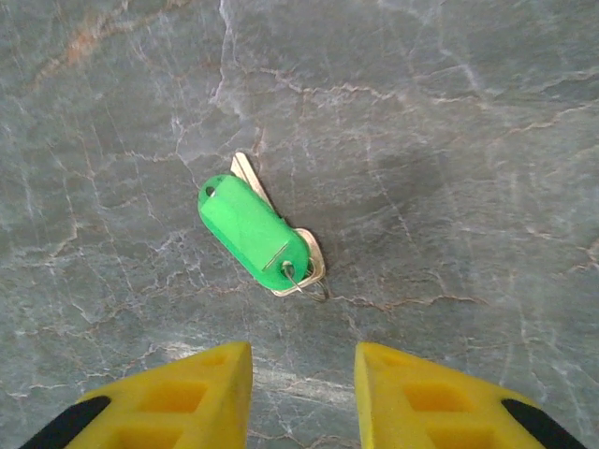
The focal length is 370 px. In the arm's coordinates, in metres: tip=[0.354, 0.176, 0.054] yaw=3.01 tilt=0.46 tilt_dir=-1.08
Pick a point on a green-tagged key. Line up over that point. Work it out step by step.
Green-tagged key: at (241, 220)
Going straight down, the gripper lands at: (332, 313)
Error right in the picture ≈ -0.030 m
Error up in the picture ≈ 0.032 m
Picture right, in the arm's axes = (cos(yaw), sin(yaw)) = (cos(3.01), sin(3.01)) = (-0.991, 0.131)
Picture up, in the arm's axes = (-sin(yaw), cos(yaw)) = (-0.131, -0.991)
Move = error right × picture right + error up × picture up = -0.030 × (-0.991, 0.131) + 0.032 × (-0.131, -0.991) = (0.026, -0.036) m
Goal = tip + move = (0.354, 0.176) + (0.026, -0.036) = (0.380, 0.140) m
Length of the move = √(0.026² + (-0.036)²) = 0.044 m
Lined up before moving (within 0.02 m)? 0.044 ≥ 0.02, so no
